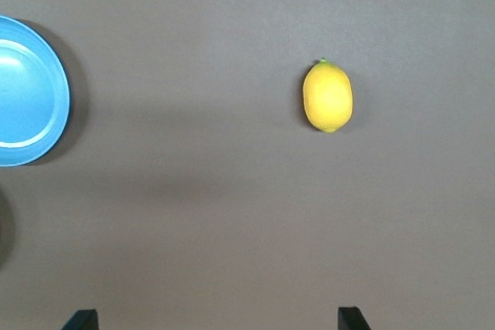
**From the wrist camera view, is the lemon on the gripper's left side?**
No

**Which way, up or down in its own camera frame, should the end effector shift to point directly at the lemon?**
up

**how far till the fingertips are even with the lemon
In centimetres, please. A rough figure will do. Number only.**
34

